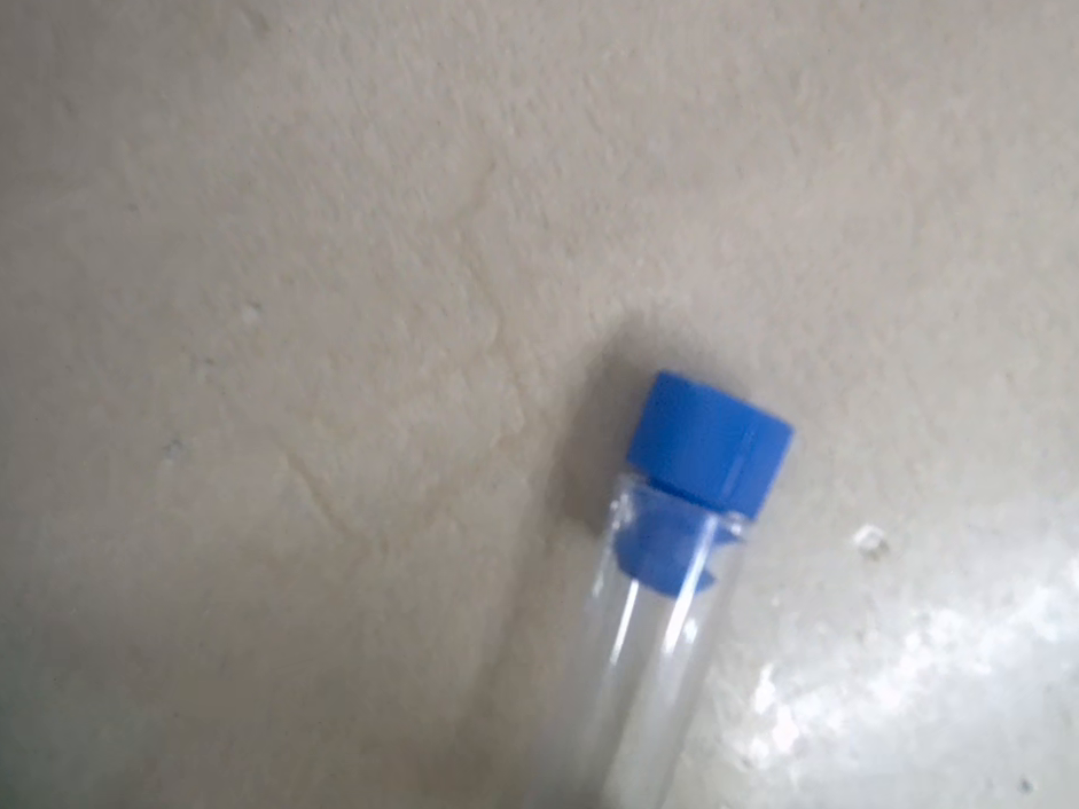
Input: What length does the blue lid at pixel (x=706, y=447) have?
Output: ~0.6 inches
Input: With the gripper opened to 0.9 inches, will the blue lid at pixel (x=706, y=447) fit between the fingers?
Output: yes
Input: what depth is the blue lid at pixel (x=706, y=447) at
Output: ~3.2 inches
